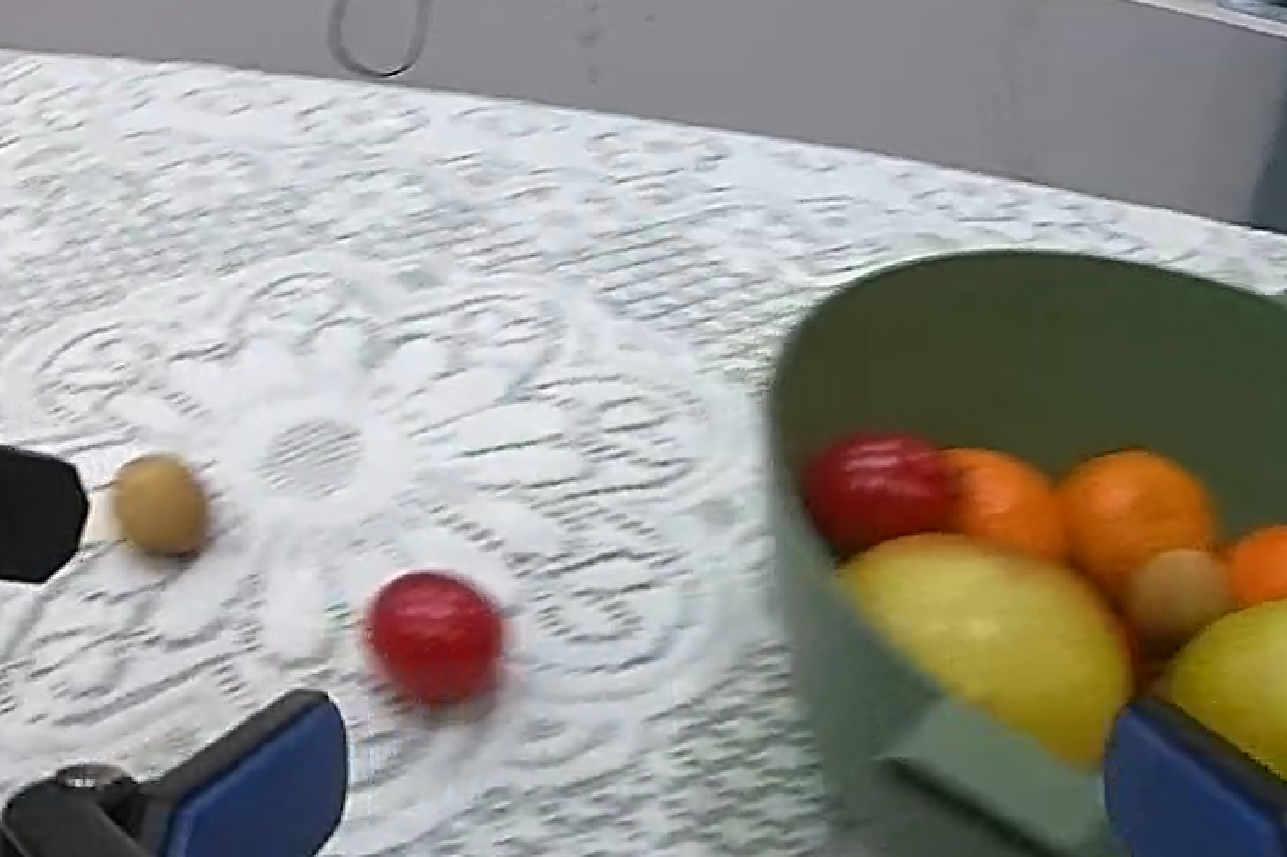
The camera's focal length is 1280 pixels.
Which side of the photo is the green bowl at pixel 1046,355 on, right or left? right
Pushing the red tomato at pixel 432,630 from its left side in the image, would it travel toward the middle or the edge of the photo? the middle
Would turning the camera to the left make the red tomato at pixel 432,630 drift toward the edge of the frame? no
